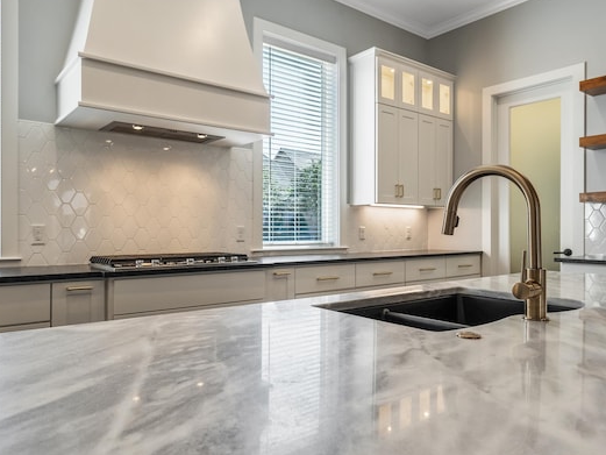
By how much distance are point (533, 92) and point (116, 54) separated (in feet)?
11.3

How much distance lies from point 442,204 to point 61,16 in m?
3.36

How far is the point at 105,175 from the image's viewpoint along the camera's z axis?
9.23 feet

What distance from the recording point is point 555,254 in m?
3.90

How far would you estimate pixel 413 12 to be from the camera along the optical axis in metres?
4.41

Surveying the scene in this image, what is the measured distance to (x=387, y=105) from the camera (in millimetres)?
3994

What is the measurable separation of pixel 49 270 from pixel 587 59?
401 cm

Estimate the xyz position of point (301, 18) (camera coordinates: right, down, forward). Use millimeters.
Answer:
(-13, -1660, 3811)

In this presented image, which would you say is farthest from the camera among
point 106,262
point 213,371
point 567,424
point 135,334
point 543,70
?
point 543,70

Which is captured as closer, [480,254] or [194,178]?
[194,178]

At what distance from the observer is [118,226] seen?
9.32 feet

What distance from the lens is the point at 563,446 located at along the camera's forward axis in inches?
18.9

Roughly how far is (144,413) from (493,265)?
169 inches

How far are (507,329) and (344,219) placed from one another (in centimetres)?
306

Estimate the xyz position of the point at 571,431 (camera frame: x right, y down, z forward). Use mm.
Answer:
(283, 215, 517)

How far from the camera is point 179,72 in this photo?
8.29 feet

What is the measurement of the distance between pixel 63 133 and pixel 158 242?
2.76 feet

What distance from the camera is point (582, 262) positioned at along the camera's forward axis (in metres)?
3.23

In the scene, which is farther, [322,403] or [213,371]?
[213,371]

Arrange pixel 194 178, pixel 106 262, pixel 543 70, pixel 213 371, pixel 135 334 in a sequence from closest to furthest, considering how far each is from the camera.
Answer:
pixel 213 371 → pixel 135 334 → pixel 106 262 → pixel 194 178 → pixel 543 70

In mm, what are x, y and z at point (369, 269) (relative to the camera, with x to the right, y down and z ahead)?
(466, 297, 3405)

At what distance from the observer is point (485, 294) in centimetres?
163

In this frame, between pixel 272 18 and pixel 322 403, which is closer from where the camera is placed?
pixel 322 403
